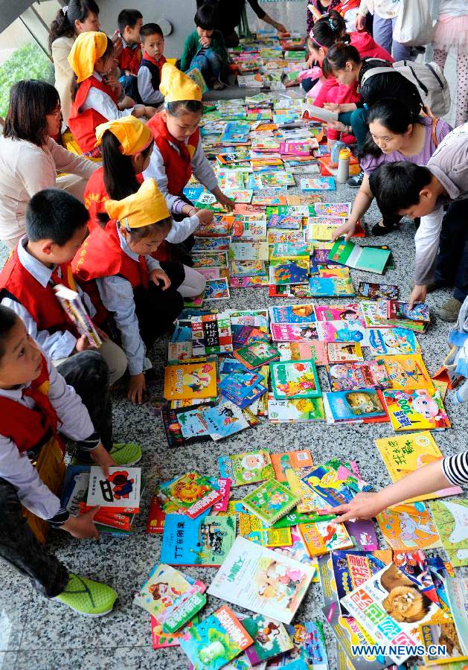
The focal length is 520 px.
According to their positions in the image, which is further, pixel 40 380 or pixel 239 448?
pixel 239 448

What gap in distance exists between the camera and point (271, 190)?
345 centimetres

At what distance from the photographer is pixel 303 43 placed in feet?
18.7

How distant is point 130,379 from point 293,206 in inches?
64.8

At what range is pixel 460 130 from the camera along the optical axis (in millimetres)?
2312

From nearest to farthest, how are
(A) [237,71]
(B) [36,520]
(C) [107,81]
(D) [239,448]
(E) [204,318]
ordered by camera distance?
(B) [36,520], (D) [239,448], (E) [204,318], (C) [107,81], (A) [237,71]

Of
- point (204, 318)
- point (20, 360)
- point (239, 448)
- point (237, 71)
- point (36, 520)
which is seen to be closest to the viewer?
point (20, 360)

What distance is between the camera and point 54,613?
5.20 ft

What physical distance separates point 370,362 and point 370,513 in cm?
81

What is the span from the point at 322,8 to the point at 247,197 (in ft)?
9.83

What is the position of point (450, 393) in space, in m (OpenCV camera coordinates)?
(0.88, 0.24, 2.12)

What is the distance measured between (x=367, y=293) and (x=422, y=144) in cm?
80

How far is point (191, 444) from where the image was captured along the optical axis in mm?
2037

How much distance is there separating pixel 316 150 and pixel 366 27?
158 centimetres

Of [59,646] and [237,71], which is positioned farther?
[237,71]

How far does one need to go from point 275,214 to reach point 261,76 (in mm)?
2563

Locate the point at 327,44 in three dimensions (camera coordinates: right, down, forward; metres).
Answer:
(0.71, -2.21, 3.98)

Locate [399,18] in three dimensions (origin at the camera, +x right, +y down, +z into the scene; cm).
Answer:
(105, -201, 333)

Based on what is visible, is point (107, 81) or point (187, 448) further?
point (107, 81)

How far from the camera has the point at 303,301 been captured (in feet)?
8.63

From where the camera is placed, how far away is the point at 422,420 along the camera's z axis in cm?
201

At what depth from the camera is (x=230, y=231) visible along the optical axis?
3.12 metres

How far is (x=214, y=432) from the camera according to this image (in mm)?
2051
